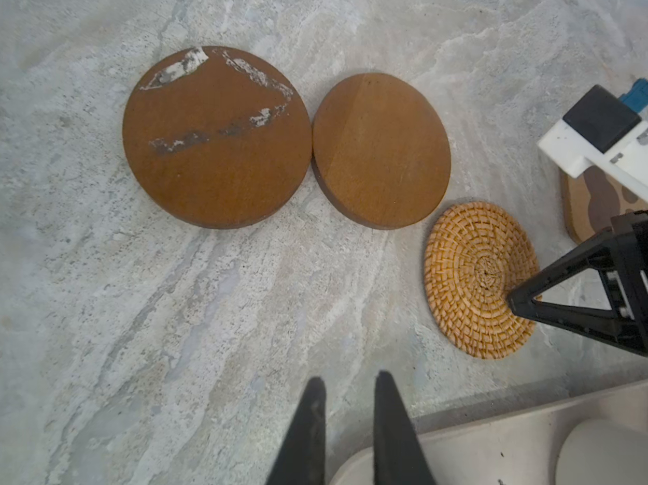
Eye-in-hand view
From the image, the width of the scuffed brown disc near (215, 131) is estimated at 11 cm.
